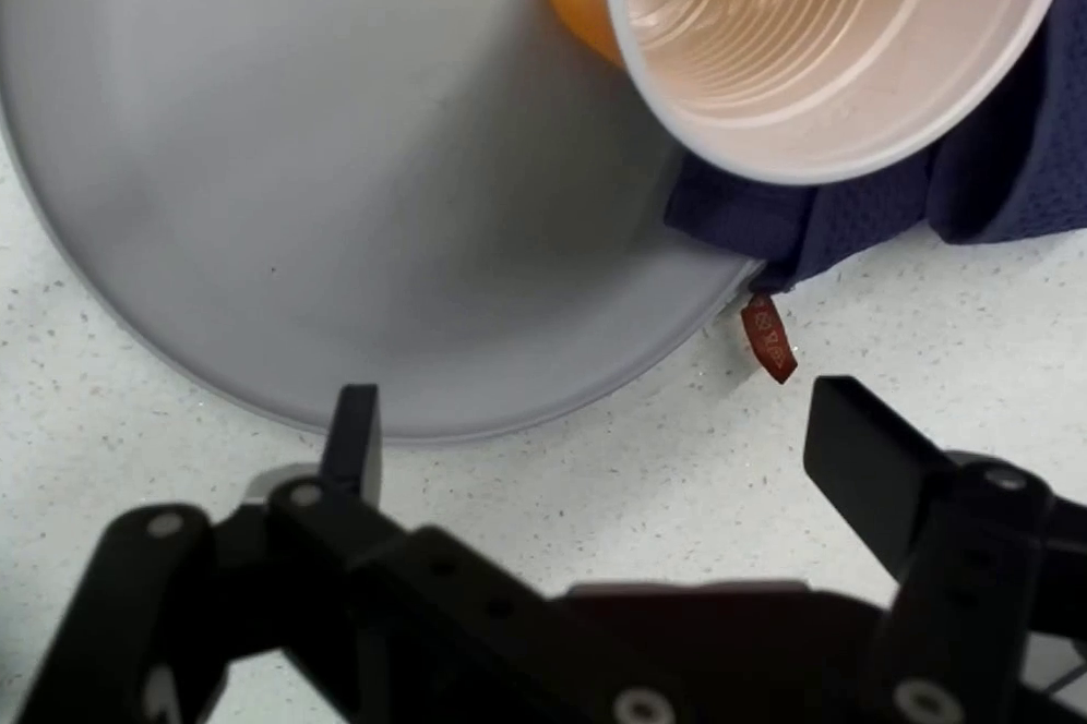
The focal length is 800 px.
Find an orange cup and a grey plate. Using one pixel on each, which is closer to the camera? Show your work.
Orange cup: pixel (777, 37), depth: about 21.8 cm
Grey plate: pixel (230, 178), depth: about 27.1 cm
Depths: 21.8 < 27.1
Closer: orange cup
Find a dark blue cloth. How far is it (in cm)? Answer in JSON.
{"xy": [1049, 135], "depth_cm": 23.1}
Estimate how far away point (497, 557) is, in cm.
35.5
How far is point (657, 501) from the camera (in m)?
0.351
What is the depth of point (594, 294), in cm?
30.1
